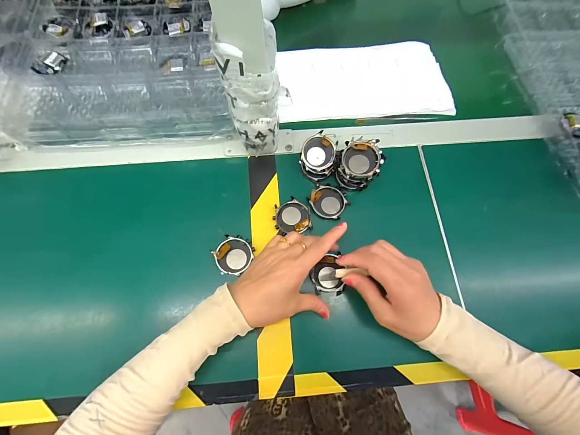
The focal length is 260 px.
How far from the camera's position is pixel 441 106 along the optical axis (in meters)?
0.422

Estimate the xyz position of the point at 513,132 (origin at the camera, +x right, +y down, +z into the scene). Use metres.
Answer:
(0.343, -0.131, 0.406)

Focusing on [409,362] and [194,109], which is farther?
[194,109]

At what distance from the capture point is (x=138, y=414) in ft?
0.761

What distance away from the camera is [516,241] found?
1.543 feet

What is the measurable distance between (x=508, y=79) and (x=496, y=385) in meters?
0.490

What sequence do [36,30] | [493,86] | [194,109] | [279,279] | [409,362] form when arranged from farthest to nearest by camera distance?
1. [493,86]
2. [36,30]
3. [194,109]
4. [409,362]
5. [279,279]

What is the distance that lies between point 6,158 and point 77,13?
253 millimetres

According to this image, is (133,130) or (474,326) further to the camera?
(133,130)

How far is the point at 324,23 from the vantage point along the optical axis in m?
0.578

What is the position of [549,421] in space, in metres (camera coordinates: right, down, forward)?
(0.238, 0.187, 0.242)

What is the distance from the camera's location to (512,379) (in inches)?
9.91

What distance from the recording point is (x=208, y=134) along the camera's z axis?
14.33 inches

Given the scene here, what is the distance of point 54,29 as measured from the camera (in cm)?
40.8

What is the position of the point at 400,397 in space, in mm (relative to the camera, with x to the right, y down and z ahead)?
(391, 635, 937)

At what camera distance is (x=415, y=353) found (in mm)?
293

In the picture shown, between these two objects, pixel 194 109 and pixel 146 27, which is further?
pixel 146 27

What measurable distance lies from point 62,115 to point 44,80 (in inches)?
2.94

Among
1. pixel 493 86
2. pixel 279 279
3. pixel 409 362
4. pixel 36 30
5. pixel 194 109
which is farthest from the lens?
pixel 493 86

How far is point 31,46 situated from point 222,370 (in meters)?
0.542

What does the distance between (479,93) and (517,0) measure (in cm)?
18.7

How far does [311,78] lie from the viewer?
426 millimetres

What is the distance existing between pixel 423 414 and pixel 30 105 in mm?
1320
